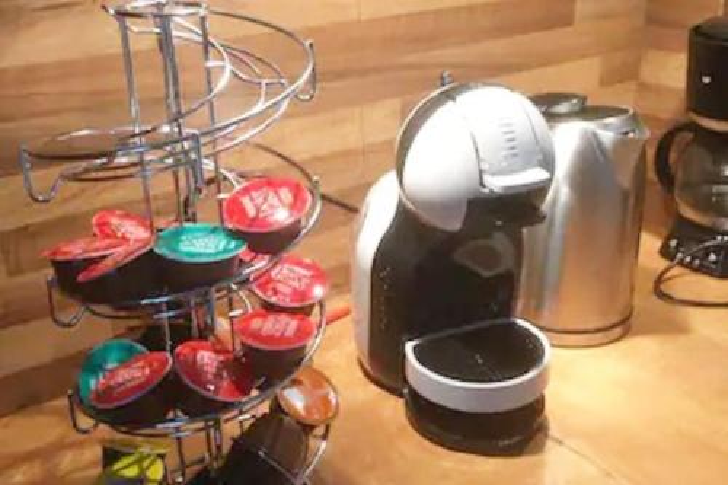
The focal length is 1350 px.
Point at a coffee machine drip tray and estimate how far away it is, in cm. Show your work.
Position in the image: (478, 386)
Opposite edges: (405, 402), (548, 370)
Size in the image = √((548 - 405)² + (402 - 370)²) = 147 px
Real size ≈ 11.5 cm
Depth = focal length × real size / size in the image = 1350 × 11.5 / 147 = 105.6 cm
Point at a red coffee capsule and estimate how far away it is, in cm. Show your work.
Position in the image: (267, 204)
Opposite edges: (224, 214), (310, 195)
Size in the image = √((310 - 224)² + (214 - 195)²) = 88 px
Real size ≈ 5.9 cm
Depth = focal length × real size / size in the image = 1350 × 5.9 / 88 = 90.5 cm
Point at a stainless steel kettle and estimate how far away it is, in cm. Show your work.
Position in the image: (587, 225)
Opposite edges: (575, 344), (596, 105)
Size in the image = √((596 - 575)² + (344 - 105)²) = 240 px
Real size ≈ 20.5 cm
Depth = focal length × real size / size in the image = 1350 × 20.5 / 240 = 115.3 cm
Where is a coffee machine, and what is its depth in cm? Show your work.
Position in the image: (457, 270)
Opposite edges: (452, 447), (460, 86)
Size in the image = √((460 - 452)² + (447 - 86)²) = 361 px
Real size ≈ 28.4 cm
Depth = focal length × real size / size in the image = 1350 × 28.4 / 361 = 106.2 cm
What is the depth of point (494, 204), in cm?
101.9
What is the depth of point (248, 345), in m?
0.911
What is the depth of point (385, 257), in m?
1.080
